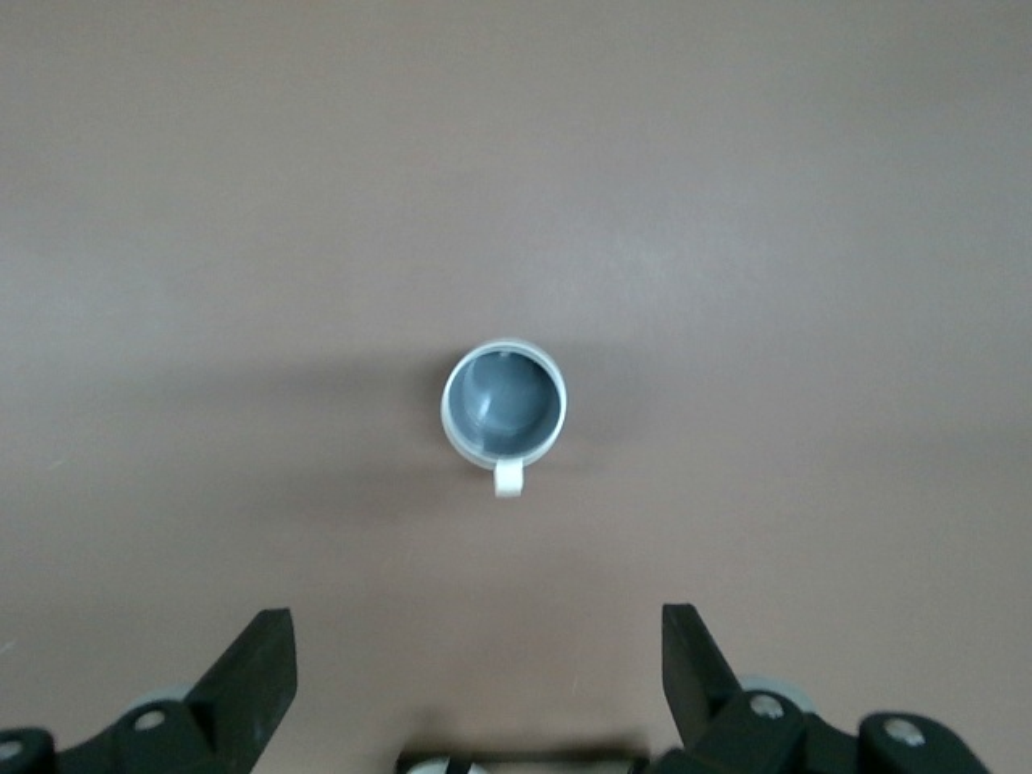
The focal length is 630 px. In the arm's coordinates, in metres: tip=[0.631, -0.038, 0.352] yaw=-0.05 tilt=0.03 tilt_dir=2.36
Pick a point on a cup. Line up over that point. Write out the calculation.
Cup: pixel (505, 402)
Where the gripper would land: (512, 427)
Offset right in the image ≈ -0.005 m
Offset up in the image ≈ 0.019 m
Image right, in the arm's axes = (cos(yaw), sin(yaw)) = (cos(-0.05), sin(-0.05)) = (0.999, -0.050)
Image up, in the arm's axes = (-sin(yaw), cos(yaw)) = (0.050, 0.999)
Move = offset right × image right + offset up × image up = -0.005 × (0.999, -0.050) + 0.019 × (0.050, 0.999) = (-0.004, 0.019) m
Goal = tip + move = (0.631, -0.038) + (-0.004, 0.019) = (0.627, -0.019) m
Distance to move = √((-0.004)² + 0.019²) = 0.019 m
Already lined up (within 0.02 m)? 0.019 < 0.02, so yes
